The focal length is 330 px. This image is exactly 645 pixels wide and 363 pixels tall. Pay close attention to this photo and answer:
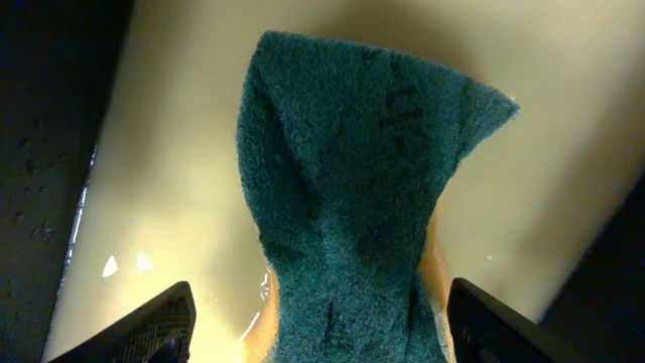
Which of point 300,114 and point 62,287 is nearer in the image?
point 300,114

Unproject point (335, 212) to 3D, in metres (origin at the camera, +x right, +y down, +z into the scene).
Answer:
(0.003, 0.008, 0.089)

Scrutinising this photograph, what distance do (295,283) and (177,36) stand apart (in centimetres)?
8.5

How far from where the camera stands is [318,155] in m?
0.09

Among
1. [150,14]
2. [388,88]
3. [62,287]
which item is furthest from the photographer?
[62,287]

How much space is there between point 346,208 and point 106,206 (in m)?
0.09

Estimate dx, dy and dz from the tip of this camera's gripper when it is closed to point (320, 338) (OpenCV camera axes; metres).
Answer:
(0.000, 0.012, 0.001)

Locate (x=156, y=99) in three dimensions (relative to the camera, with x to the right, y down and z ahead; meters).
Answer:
(-0.056, -0.028, 0.109)

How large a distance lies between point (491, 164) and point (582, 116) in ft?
0.10

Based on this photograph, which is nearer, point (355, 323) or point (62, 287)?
point (355, 323)

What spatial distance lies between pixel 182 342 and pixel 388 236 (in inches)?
2.48

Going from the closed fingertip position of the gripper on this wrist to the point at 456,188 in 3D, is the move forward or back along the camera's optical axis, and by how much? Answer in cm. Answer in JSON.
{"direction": "forward", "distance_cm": 1.8}

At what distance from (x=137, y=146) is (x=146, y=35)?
0.04 meters

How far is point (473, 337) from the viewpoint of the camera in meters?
0.08

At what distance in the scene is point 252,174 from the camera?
0.279 ft

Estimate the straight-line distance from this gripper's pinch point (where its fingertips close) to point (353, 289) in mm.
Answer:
10

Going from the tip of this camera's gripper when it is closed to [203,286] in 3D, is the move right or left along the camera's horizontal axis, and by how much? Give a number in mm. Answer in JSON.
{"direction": "left", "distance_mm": 46}

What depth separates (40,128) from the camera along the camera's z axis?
0.304 feet

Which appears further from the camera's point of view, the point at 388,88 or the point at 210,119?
the point at 210,119

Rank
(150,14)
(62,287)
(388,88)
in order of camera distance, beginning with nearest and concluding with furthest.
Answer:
1. (388,88)
2. (150,14)
3. (62,287)

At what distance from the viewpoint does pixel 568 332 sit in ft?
0.37

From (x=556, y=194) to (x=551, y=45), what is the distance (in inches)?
1.92

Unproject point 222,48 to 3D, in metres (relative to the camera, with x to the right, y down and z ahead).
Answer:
(-0.032, -0.043, 0.104)

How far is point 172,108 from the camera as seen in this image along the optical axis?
109 millimetres

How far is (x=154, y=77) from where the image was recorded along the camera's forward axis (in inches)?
4.20

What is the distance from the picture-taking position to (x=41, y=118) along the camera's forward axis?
0.09 m

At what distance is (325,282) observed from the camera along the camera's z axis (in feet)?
0.31
